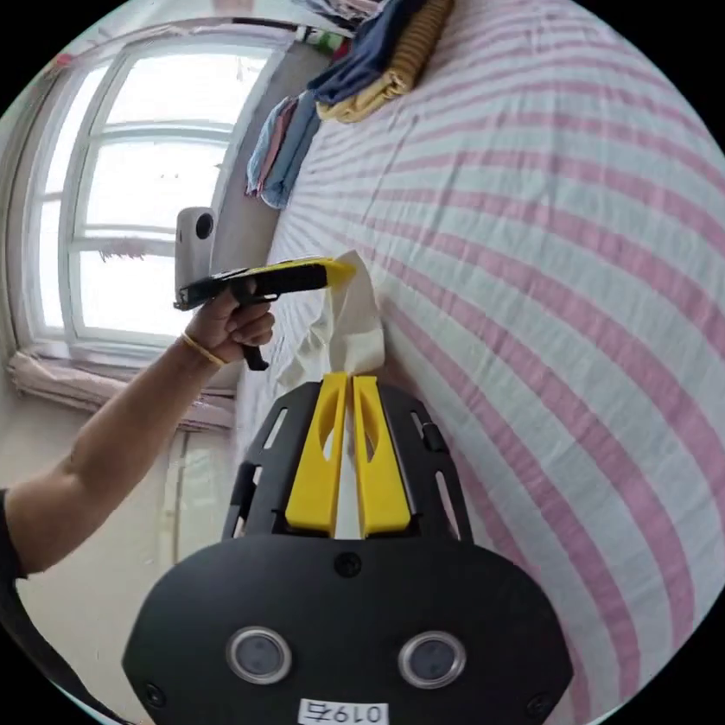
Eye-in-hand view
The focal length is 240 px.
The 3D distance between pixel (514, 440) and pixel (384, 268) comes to 194 mm.
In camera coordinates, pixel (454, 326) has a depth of 153 mm.
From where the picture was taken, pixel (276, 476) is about 65 mm away.
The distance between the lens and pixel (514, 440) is 108 mm.
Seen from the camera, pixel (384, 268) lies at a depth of 235 mm.
